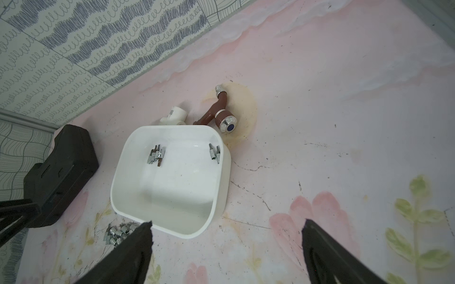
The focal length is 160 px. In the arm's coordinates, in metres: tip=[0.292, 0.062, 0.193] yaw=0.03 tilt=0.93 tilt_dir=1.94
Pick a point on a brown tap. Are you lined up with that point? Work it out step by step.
Brown tap: pixel (225, 119)
Spot straight below the gripper: (273, 218)
Offset right in the image ~ -0.064 m
Offset up in the image ~ 0.153 m
Image right, in the arm's axes = (cos(yaw), sin(yaw)) = (cos(0.03), sin(0.03)) = (1.000, 0.030)
Image up, in the arm's axes = (-sin(yaw), cos(yaw)) = (-0.030, 1.000)
Move = offset right * image right + offset up * image up = -0.064 * (1.000, 0.030) + 0.153 * (-0.030, 1.000) = (-0.069, 0.151) m
Goal = tip + move = (0.292, 0.062) + (-0.069, 0.151) = (0.223, 0.213) m
Distance to move = sqrt((-0.069)**2 + 0.151**2) = 0.166 m
Lined up (within 0.02 m)? 0.166 >= 0.02, so no
